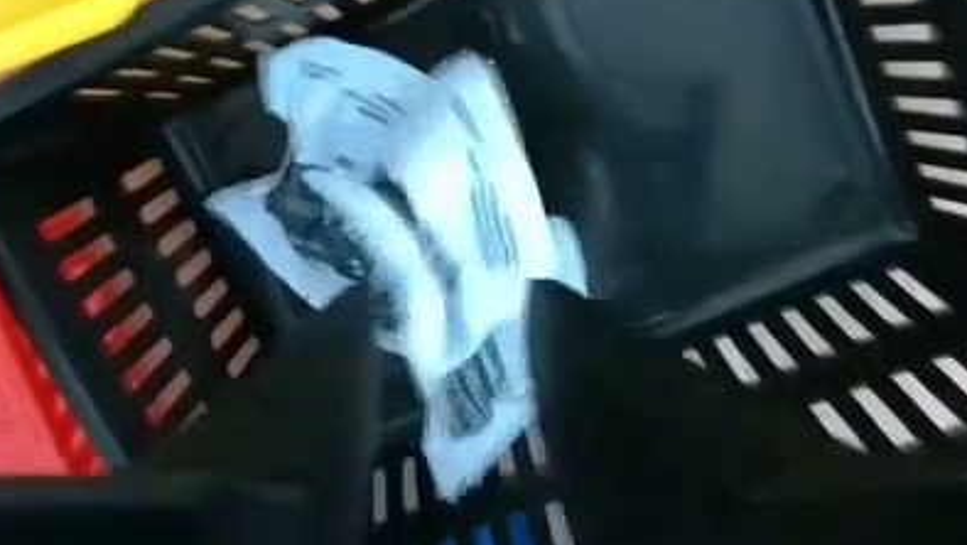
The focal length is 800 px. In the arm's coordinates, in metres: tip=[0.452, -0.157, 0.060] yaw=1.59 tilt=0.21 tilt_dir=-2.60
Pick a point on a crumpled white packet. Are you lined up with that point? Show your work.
Crumpled white packet: pixel (406, 209)
Spot straight below the gripper: (452, 253)
Offset right in the image ~ -0.009 m
Offset up in the image ~ 0.008 m
Image right, in the arm's axes = (cos(yaw), sin(yaw)) = (cos(1.59), sin(1.59)) = (-0.019, 1.000)
Image up, in the arm's axes = (-sin(yaw), cos(yaw)) = (-1.000, -0.019)
Move = offset right * image right + offset up * image up = -0.009 * (-0.019, 1.000) + 0.008 * (-1.000, -0.019) = (-0.008, -0.009) m
Target = tip + move = (0.452, -0.157) + (-0.008, -0.009) = (0.444, -0.166) m
Distance to move = sqrt((-0.008)**2 + (-0.009)**2) = 0.012 m
Lined up (within 0.02 m)? 0.012 < 0.02, so yes
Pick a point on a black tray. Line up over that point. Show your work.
Black tray: pixel (860, 99)
Spot straight below the gripper: (452, 253)
Offset right in the image ~ 0.075 m
Offset up in the image ~ 0.027 m
Image right, in the arm's axes = (cos(yaw), sin(yaw)) = (cos(1.59), sin(1.59)) = (-0.019, 1.000)
Image up, in the arm's axes = (-sin(yaw), cos(yaw)) = (-1.000, -0.019)
Move = offset right * image right + offset up * image up = 0.075 * (-0.019, 1.000) + 0.027 * (-1.000, -0.019) = (-0.028, 0.074) m
Target = tip + move = (0.452, -0.157) + (-0.028, 0.074) = (0.424, -0.083) m
Distance to move = sqrt((-0.028)**2 + 0.074**2) = 0.079 m
Lined up to begin with (within 0.02 m)? 0.079 >= 0.02, so no
